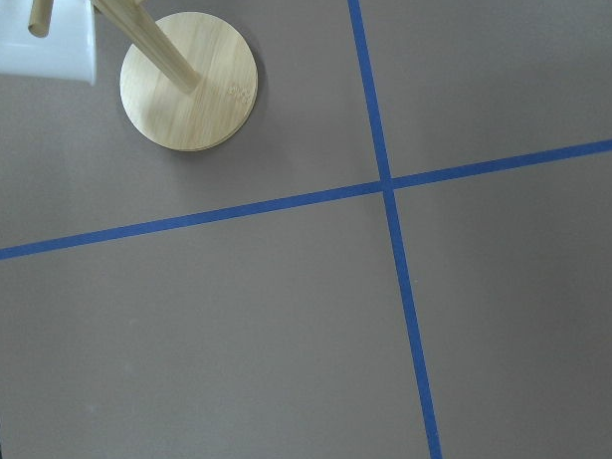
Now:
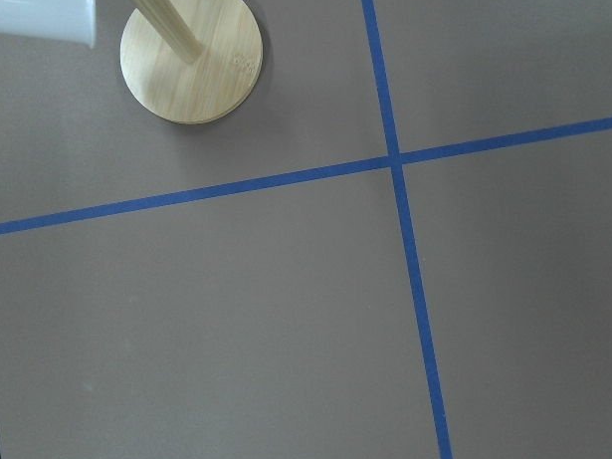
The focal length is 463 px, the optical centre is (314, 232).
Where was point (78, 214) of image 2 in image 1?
[79, 239]
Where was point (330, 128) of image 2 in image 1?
[324, 154]
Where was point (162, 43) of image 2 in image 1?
[160, 74]
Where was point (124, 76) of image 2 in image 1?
[124, 105]
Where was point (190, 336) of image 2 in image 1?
[189, 357]
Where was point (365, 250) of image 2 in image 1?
[359, 272]
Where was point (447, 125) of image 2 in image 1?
[437, 151]
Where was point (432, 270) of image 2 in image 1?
[424, 291]
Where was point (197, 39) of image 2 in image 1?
[194, 69]
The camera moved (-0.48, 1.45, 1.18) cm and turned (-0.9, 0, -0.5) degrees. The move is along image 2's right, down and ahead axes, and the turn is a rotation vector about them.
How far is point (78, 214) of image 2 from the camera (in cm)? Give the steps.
In image 1: (79, 239)
Lens distortion: small
With the camera's turn undone = (79, 239) rotated by (0.9, 0, 0.5) degrees = (79, 230)
Shift in y = 230 − 214 = 16 px
Pixels from centre = 230 − 232 = -2 px
Depth = (focal length × move down − pixels from centre × move ahead) ÷ shift = (463 × 1.45 − (-2) × 1.18) ÷ 16 = (671.35 − (-2.36)) ÷ 16 = 673.71 ÷ 16 = 42.1 cm
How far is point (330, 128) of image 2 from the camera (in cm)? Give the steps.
In image 1: (324, 154)
Lens distortion: small
With the camera's turn undone = (324, 154) rotated by (0.9, 0, 0.5) degrees = (325, 147)
Shift in y = 147 − 128 = 19 px
Pixels from centre = 147 − 232 = -85 px
Depth = (focal length × move down − pixels from centre × move ahead) ÷ shift = (463 × 1.45 − (-85) × 1.18) ÷ 19 = (671.35 − (-100.3)) ÷ 19 = 771.65 ÷ 19 = 40.6 cm
